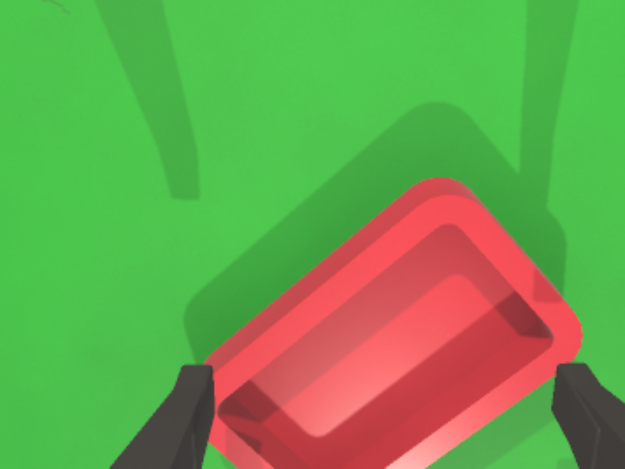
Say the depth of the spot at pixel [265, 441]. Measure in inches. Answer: The depth of the spot at pixel [265, 441] is 8 in.
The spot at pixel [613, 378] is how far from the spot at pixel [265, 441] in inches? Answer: The estimated distance from the spot at pixel [613, 378] to the spot at pixel [265, 441] is 4 in.
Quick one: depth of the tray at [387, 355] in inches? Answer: The tray at [387, 355] has a depth from the camera of 8 in.
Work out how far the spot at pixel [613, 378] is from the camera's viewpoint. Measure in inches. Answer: The distance from the camera to the spot at pixel [613, 378] is 8 in.
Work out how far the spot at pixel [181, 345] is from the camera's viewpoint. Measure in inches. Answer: The spot at pixel [181, 345] has a depth from the camera of 8 in.
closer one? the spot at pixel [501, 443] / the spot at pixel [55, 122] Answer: Measured from the camera, the closer of the spot at pixel [501, 443] and the spot at pixel [55, 122] is the spot at pixel [55, 122].
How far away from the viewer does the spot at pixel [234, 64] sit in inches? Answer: The photo places the spot at pixel [234, 64] at a depth of 7 in.
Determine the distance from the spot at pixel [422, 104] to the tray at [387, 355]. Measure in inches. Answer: As the crow flies, the spot at pixel [422, 104] to the tray at [387, 355] is 3 in.
